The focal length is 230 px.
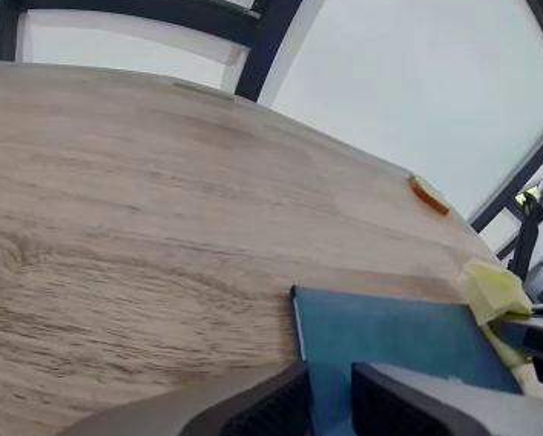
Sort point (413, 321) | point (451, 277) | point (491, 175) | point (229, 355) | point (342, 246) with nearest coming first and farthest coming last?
point (229, 355) → point (413, 321) → point (342, 246) → point (451, 277) → point (491, 175)

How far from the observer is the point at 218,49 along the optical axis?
0.688m

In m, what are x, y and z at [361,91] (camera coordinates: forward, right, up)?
(0.809, 0.323, 0.502)

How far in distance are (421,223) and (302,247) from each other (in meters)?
0.259

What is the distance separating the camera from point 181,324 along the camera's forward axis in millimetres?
105

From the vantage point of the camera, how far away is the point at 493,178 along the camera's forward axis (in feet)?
3.530

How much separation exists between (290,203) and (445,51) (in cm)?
105.2

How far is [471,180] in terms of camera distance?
42.73 inches

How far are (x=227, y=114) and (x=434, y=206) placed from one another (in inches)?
17.62

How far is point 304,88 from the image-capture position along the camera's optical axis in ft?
2.644

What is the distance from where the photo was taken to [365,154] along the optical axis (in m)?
0.528

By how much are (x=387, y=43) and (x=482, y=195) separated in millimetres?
1202

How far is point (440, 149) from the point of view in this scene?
0.964 metres

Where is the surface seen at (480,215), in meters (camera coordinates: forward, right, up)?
(1.200, 1.428, 0.062)

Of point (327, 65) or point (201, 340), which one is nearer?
point (201, 340)

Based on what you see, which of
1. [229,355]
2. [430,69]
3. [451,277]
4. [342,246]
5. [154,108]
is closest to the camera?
[229,355]

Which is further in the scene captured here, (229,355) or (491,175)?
(491,175)

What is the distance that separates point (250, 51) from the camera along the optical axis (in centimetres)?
64.8

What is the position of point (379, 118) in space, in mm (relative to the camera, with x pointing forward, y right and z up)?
(877, 433, 431)

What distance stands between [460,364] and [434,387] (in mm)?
103

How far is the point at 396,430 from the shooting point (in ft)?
0.178

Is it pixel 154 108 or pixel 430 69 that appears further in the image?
pixel 430 69

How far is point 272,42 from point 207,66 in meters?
0.228
